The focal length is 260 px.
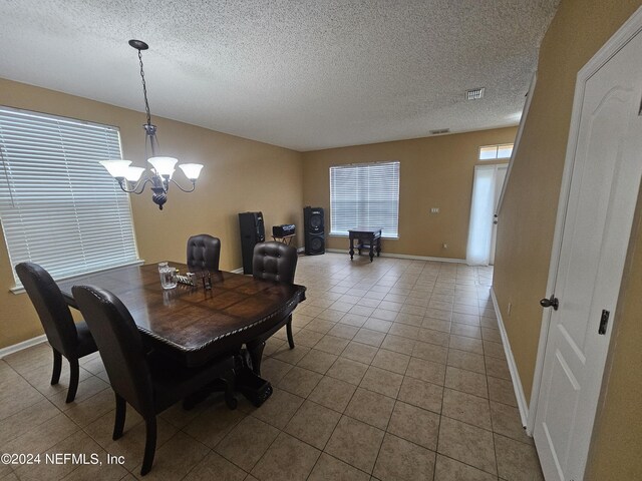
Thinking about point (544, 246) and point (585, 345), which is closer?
point (585, 345)

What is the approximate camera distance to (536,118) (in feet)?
6.08

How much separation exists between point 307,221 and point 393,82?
12.6 ft

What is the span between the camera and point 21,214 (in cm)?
253

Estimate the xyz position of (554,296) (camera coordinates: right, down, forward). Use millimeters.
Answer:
(1188, 284, 1309)

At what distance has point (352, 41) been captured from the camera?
1959mm

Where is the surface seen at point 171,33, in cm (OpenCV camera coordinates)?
(-106, -147, 182)

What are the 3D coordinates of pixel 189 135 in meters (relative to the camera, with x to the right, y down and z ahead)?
(-2.02, -1.60, 3.93)

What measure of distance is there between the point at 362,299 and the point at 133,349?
2837 mm

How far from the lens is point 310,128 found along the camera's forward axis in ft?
14.4

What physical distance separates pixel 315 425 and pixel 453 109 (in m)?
3.99

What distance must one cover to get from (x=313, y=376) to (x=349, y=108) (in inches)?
126

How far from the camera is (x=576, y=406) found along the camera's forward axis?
101 cm

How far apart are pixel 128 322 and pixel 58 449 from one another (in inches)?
43.9

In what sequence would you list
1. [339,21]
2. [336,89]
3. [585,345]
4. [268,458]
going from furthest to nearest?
[336,89], [339,21], [268,458], [585,345]

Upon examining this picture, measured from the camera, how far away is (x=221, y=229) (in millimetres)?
4555

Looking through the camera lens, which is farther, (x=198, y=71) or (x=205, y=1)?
(x=198, y=71)

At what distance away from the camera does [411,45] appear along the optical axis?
2.03 m

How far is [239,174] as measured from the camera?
15.9 ft

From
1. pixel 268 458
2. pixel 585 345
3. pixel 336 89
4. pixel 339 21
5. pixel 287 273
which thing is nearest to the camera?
pixel 585 345

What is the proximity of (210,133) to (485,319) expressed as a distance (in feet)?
15.6

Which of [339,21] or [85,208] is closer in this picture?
[339,21]

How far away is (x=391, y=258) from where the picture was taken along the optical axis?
5.92 metres
